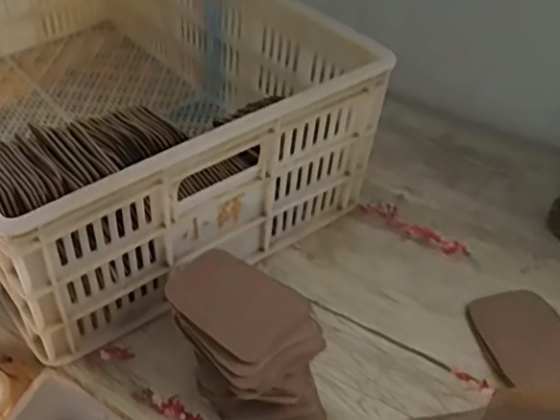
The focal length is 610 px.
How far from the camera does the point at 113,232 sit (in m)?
0.515

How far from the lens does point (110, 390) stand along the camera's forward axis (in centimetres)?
54.6

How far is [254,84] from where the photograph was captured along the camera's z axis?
33.23 inches

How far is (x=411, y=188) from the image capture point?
0.806 metres

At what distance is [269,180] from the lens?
626 millimetres

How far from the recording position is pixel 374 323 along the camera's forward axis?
636 millimetres

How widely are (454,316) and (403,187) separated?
0.682 ft

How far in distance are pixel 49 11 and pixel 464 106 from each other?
68.7 centimetres

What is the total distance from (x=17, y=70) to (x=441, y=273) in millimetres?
732

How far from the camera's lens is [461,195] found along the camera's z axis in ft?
2.641

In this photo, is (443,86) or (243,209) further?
(443,86)

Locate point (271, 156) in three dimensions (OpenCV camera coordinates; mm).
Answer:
(-10, -50, 607)

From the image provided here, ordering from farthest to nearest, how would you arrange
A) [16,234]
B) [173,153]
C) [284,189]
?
1. [284,189]
2. [173,153]
3. [16,234]

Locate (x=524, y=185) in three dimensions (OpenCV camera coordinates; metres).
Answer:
(0.293, -0.025, 0.823)

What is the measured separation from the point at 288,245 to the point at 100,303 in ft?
0.782

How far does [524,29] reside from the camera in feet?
2.859

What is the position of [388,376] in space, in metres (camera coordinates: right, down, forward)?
(0.100, 0.156, 0.586)

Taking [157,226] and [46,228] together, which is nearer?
[46,228]

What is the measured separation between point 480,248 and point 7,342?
924 millimetres

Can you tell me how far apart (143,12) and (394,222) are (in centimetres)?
53.8

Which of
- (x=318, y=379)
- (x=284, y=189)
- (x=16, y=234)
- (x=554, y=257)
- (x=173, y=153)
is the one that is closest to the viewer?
(x=16, y=234)

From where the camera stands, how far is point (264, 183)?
0.625 metres

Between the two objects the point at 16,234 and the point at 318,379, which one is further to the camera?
the point at 318,379
